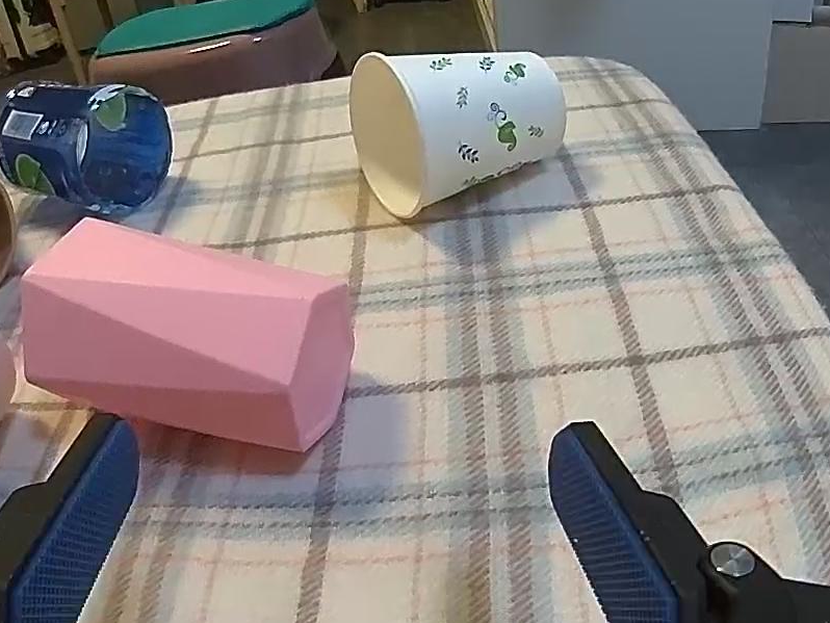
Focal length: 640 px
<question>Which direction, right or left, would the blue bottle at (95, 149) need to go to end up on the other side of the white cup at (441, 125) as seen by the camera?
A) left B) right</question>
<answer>B</answer>
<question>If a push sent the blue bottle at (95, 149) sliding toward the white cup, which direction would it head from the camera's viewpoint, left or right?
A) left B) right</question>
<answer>B</answer>
